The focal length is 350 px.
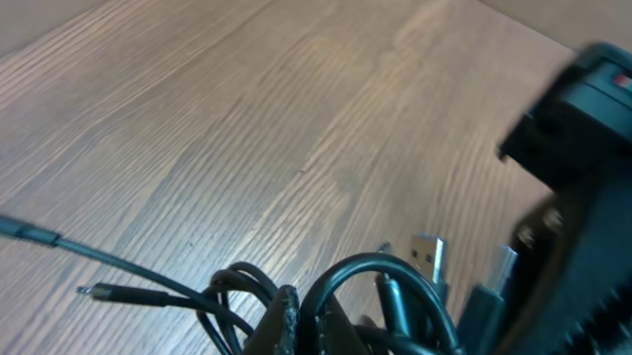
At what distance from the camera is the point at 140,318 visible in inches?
12.18

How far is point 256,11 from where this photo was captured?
1.805 ft

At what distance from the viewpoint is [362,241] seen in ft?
1.277

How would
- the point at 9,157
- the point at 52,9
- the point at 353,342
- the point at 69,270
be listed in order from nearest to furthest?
the point at 353,342, the point at 69,270, the point at 9,157, the point at 52,9

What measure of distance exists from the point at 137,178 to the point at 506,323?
37.0cm

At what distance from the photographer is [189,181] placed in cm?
38.5

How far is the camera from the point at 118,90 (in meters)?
0.426

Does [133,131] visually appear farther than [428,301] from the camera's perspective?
Yes

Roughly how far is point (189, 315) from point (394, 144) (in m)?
0.320

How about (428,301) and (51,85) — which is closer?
(428,301)

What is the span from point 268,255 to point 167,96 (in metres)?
0.243

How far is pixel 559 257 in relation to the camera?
0.312ft

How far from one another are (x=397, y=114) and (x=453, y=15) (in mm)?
299

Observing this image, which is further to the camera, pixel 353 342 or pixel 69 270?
pixel 69 270

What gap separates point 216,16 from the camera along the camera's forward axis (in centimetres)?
52.7

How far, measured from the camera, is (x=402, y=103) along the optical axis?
1.669 feet

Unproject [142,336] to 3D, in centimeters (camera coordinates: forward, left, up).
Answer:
(30.3, 15.5, -14.2)

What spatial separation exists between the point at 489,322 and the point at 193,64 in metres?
0.468

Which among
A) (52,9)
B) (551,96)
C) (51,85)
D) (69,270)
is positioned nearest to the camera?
(551,96)

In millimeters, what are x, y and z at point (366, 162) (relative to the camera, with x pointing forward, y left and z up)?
(445, -65, 20)

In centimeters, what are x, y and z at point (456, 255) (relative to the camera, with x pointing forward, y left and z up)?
(40.4, -16.5, -9.2)

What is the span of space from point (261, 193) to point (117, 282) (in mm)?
166

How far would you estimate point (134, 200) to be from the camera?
0.362 meters
